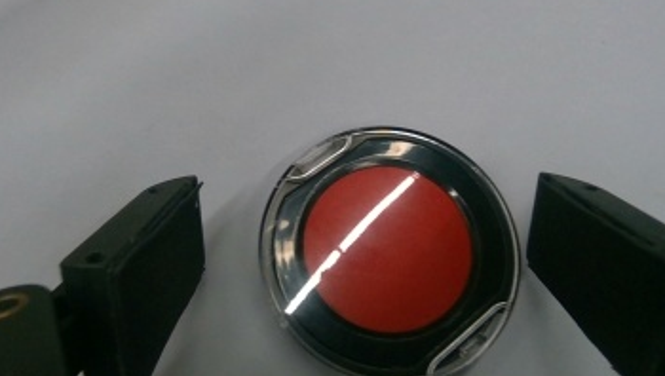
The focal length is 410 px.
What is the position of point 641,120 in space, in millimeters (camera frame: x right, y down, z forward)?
(93, -20, 124)

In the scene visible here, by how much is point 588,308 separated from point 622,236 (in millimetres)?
17

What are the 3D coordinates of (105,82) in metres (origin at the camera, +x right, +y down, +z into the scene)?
(-0.070, -0.032, 0.122)

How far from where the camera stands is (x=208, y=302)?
0.332 ft

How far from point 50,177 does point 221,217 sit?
50mm

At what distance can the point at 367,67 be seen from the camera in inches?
5.02

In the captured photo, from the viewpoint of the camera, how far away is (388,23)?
0.13m

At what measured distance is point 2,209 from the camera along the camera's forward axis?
0.352 ft

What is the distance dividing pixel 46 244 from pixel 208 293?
0.147 ft

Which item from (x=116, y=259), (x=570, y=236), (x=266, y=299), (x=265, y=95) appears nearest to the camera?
(x=116, y=259)

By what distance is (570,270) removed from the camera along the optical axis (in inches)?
3.17

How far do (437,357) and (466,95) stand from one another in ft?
0.25

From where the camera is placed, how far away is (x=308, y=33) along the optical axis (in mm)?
131

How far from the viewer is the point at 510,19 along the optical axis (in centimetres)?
13.6

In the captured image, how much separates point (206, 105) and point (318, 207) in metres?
0.05

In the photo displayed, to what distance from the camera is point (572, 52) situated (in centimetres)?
13.3

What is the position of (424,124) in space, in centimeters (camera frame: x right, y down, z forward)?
(2.7, -1.9, 12.1)

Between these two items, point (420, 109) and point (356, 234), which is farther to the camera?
point (420, 109)

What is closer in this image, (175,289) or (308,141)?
(175,289)

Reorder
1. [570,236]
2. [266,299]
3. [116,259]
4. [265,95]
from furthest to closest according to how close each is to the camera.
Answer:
[265,95] → [266,299] → [570,236] → [116,259]

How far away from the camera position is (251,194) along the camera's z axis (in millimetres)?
111

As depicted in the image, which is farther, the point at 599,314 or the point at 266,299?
the point at 266,299

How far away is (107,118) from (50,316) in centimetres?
7.9
